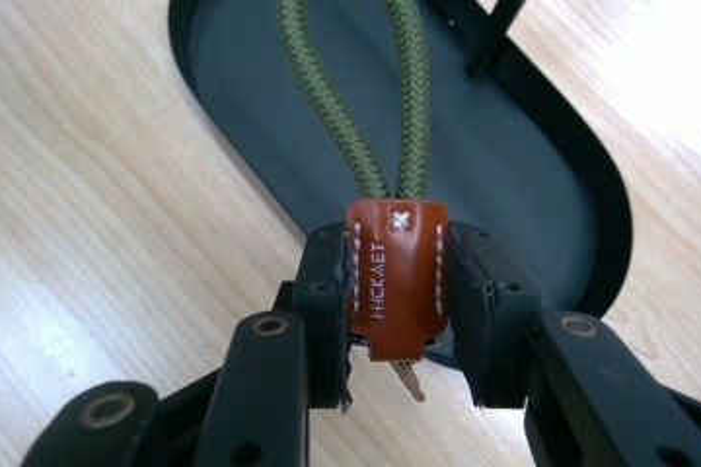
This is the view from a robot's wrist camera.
**Question:** Edge to edge, how wide is the orange tag in centimetres? Just the number.
**Answer:** 1.9

**Question:** Estimate the actual length of the orange tag. Answer in centimetres. Just the number.
**Answer:** 3.1

